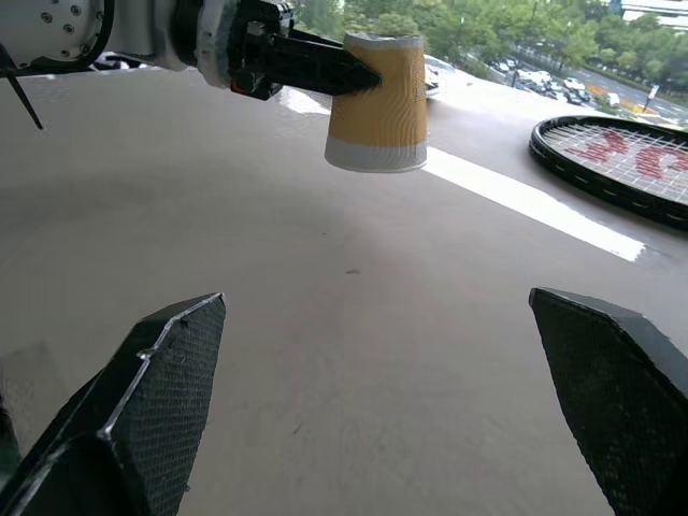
Input: Does point (45,344) lie beyond 0.081 m of the camera?
Output: Yes
Input: Next, the distance between point (501,495) and point (186,370). Give it in m. Roughly is fine. Number only.
Output: 0.14
Input: Of point (466,109) and point (332,151), which sits deeper in the scene?
Output: point (466,109)
Input: Is point (186,370) more remote from the camera than point (501,495)?
Output: No
Input: I need to know: is point (571,213) nearer the camera than point (75,49) is?
Output: No
Input: Judging from the image, how far is point (332,151) from point (571,213) (m)? Roughly is fine. Number only.
Output: 0.21
